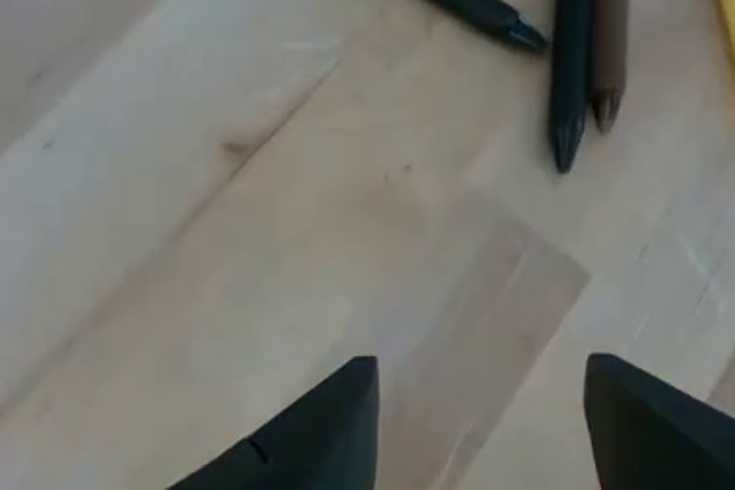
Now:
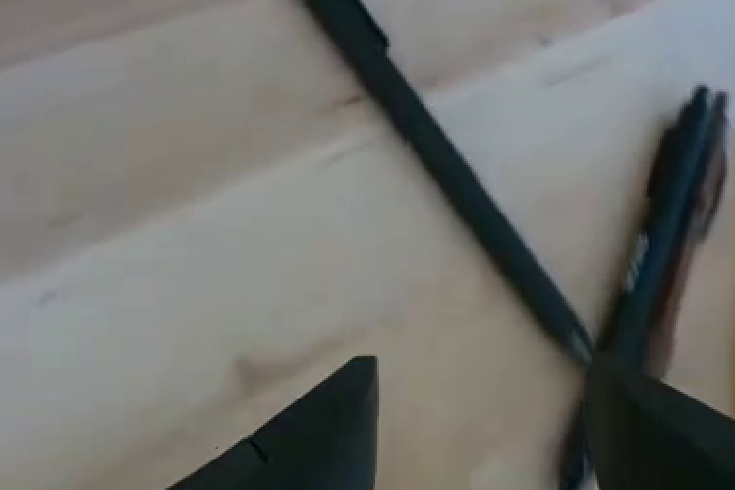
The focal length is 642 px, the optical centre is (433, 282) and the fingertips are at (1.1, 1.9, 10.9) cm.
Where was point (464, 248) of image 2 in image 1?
out of view
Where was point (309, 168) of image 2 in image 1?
out of view
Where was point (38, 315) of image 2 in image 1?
[44, 164]
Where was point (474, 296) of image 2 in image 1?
[407, 22]
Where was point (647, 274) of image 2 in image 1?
out of view
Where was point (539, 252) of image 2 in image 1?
out of view
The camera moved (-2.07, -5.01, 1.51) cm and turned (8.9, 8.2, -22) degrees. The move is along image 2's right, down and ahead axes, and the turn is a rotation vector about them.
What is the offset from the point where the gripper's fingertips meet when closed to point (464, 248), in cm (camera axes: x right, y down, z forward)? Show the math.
In image 1: out of view, so can't triangulate
Depth ≈ 17.4 cm
Right of the camera = (x - centre x) × depth / focal length = (464 - 433) × 17.4 / 642 = 0.8 cm
Down from the camera = (y - centre y) × depth / focal length = (248 - 282) × 17.4 / 642 = -0.9 cm
Offset = (right, down, depth) - fingertips = (0.8, -0.9, 17.4) - (1.1, 1.9, 10.9) = (-0.3, -2.8, 6.5) cm
If I closed now, would that point be between the fingertips? no
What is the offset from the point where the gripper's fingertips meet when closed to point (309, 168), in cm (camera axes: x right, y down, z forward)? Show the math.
In image 1: out of view, so can't triangulate
Depth ≈ 16.2 cm
Right of the camera = (x - centre x) × depth / focal length = (309 - 433) × 16.2 / 642 = -3.1 cm
Down from the camera = (y - centre y) × depth / focal length = (168 - 282) × 16.2 / 642 = -2.9 cm
Offset = (right, down, depth) - fingertips = (-3.1, -2.9, 16.2) - (1.1, 1.9, 10.9) = (-4.2, -4.8, 5.3) cm
If I closed now, would that point be between the fingertips? no
